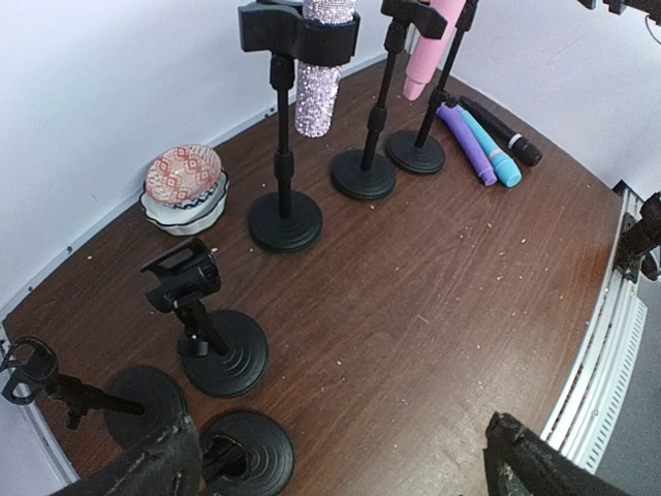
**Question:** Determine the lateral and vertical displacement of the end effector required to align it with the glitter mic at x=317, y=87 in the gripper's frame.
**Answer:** Move the gripper 2.3 cm to the left and 10.8 cm up.

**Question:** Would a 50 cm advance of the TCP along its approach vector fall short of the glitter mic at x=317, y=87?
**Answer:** No.

